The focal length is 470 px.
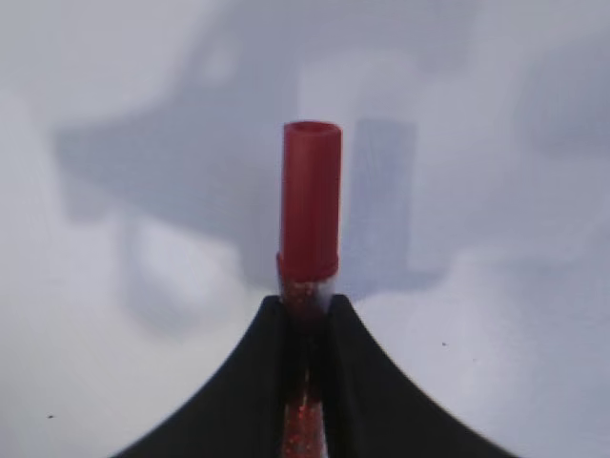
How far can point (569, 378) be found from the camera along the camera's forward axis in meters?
0.152

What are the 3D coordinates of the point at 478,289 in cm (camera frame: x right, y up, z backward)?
(5.1, -2.3, -14.0)

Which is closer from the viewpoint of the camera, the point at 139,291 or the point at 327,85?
the point at 327,85

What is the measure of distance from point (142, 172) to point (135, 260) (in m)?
0.028

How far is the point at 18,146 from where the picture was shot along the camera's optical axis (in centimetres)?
12.7

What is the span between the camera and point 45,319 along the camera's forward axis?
5.86 inches

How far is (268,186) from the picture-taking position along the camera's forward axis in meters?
0.129

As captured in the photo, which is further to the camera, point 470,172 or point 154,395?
point 154,395

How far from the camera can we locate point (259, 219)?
133mm

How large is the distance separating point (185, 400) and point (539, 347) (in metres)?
0.117

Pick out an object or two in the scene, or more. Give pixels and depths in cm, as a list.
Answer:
- glue [311, 204]: 9.7 cm

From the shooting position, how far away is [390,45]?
113 mm

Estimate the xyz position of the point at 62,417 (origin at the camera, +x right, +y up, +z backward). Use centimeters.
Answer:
(-8.5, -7.2, -16.4)

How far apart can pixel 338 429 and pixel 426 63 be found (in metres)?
0.085

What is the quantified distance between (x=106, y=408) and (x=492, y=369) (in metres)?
0.130

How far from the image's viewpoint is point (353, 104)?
0.119 meters

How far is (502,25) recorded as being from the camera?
0.364 feet

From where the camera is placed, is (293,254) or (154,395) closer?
(293,254)
